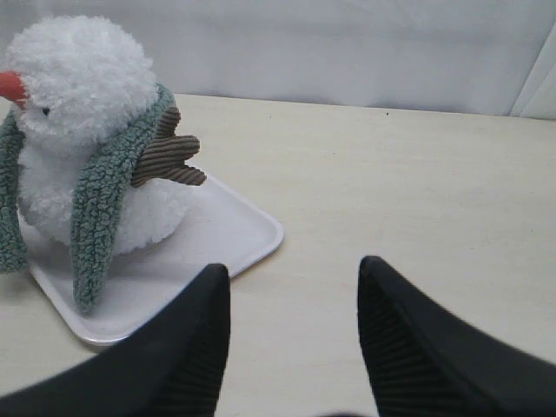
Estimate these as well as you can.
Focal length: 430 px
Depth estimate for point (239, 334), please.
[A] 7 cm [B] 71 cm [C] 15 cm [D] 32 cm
D
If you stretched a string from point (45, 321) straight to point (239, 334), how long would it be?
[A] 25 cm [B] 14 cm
B
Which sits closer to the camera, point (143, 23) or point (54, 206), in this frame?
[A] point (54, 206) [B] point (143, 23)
A
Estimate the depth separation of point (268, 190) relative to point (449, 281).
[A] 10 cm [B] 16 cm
A
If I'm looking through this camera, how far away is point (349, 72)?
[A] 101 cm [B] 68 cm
B
